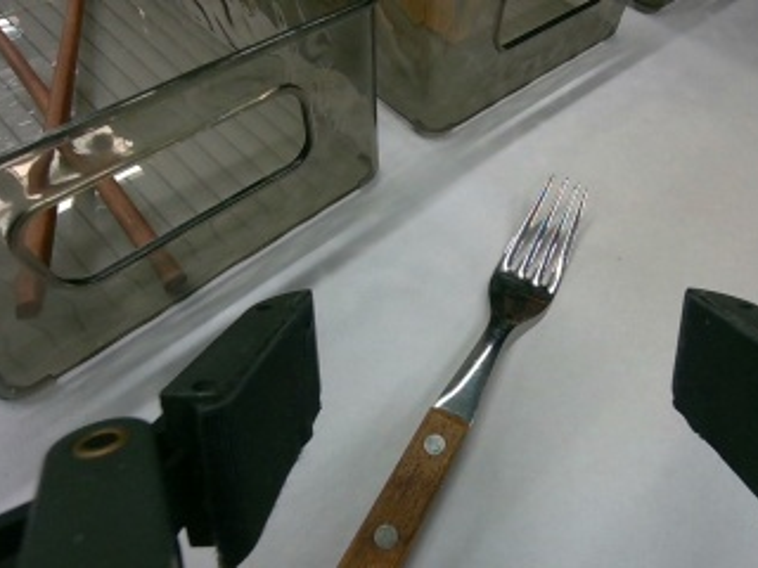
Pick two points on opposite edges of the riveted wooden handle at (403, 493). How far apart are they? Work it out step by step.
Actual size ≈ 1.3 cm
Opposite edges: (386, 484), (427, 507)
Apparent size = √((427 − 386)² + (507 − 484)²) = 47 px
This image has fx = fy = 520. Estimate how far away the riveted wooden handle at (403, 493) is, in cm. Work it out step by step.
Distance = focal length × actual size / apparent size = 520 × 1.3 / 47 = 14.4 cm
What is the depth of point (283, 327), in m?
0.08
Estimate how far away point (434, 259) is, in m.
0.20
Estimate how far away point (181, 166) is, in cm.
20.7
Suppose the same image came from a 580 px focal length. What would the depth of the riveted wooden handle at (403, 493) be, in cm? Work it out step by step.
Distance = focal length × actual size / apparent size = 580 × 1.3 / 47 = 16.0 cm
